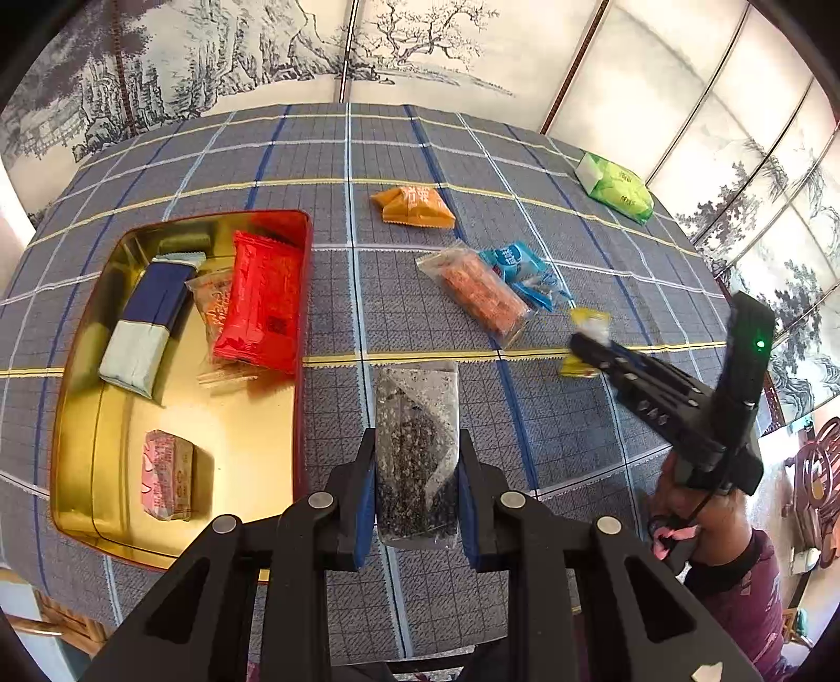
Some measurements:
If the red packet @ <263, 311> is to end up where the speckled grey packet @ <415, 396> is now, must it go left or right in the camera view?
right

Advising a photographer using on-camera flash on two matching objects: which risks being underexposed, the speckled grey packet @ <415, 396> or the red packet @ <263, 311>?
the red packet

To bring the camera into contact with one of the speckled grey packet @ <415, 396> or the red packet @ <263, 311>, which needs more travel?
the red packet

Counting sideways only, which of the speckled grey packet @ <415, 396> or the red packet @ <263, 311> sits farther from the left side of the frame?
the speckled grey packet

